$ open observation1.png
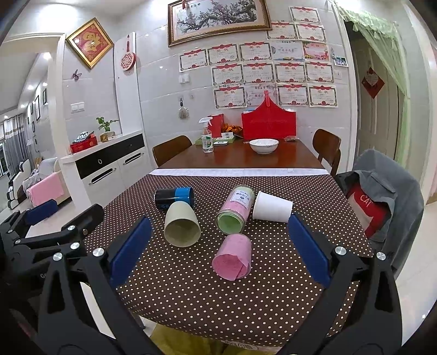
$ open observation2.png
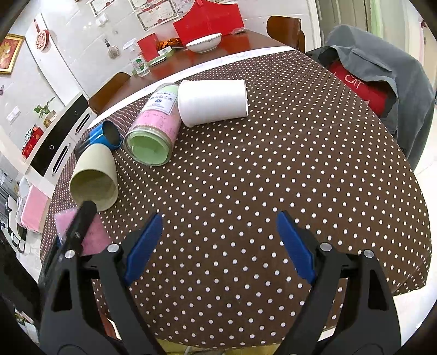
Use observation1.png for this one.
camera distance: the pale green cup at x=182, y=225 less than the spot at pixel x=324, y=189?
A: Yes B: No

A

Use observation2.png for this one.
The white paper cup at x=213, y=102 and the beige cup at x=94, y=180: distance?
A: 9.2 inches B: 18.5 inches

A

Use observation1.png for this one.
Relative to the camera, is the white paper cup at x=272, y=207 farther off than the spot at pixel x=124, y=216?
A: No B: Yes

A

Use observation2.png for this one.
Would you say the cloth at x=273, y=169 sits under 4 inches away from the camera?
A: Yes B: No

B

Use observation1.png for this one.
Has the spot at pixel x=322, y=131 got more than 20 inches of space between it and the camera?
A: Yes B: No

A

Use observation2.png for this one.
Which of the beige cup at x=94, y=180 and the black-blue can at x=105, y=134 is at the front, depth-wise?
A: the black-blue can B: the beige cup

B

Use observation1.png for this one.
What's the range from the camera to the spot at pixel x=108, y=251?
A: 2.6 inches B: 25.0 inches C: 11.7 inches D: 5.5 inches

A

